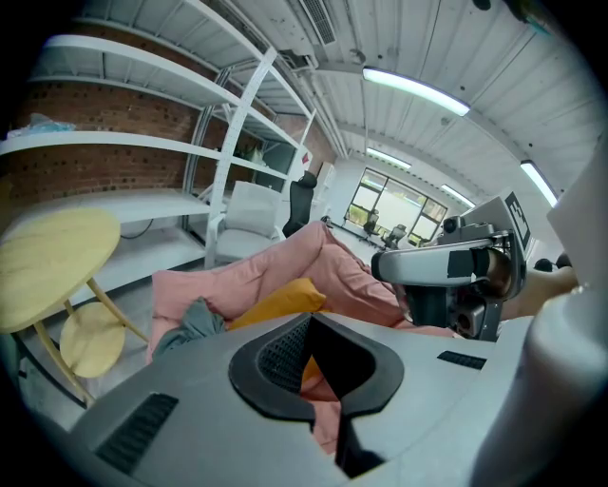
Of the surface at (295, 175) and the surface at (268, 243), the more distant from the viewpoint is the surface at (295, 175).
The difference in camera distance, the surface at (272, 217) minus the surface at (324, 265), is 0.85 m.
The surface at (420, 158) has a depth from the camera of 2.70 m.
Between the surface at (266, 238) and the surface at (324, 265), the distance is 1.04 m.
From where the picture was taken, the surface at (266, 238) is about 1.44 m away.
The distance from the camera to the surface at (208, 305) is 0.43 m.
